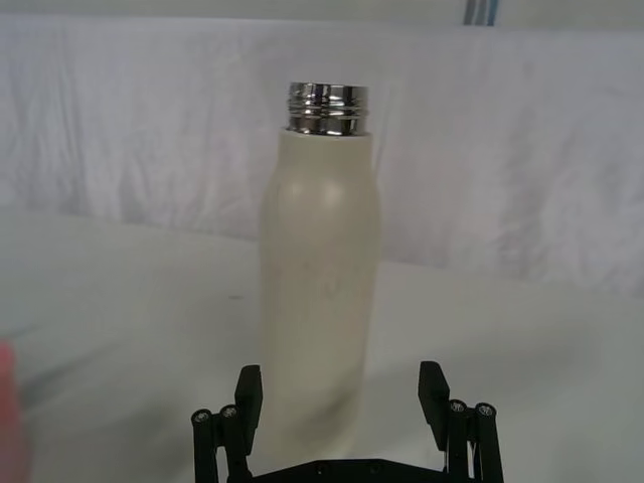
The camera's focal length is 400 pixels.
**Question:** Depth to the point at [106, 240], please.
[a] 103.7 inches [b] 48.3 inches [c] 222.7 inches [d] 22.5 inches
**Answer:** d

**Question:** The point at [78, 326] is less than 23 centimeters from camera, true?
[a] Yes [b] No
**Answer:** b

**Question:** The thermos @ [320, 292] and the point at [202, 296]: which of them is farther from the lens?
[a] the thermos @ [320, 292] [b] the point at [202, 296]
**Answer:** b

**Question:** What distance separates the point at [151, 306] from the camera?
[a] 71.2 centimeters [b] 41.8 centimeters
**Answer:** b

